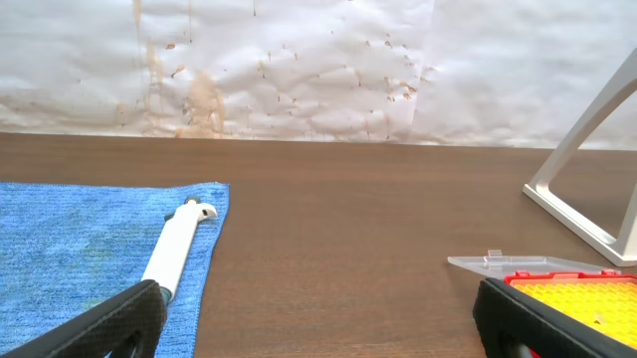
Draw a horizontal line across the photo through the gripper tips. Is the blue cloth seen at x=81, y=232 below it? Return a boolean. False
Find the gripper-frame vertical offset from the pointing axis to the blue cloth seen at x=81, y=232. Down: 13.5 cm
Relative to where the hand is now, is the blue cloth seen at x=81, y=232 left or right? left
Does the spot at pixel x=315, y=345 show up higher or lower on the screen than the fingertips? Lower
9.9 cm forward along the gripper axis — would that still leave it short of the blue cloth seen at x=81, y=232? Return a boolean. True
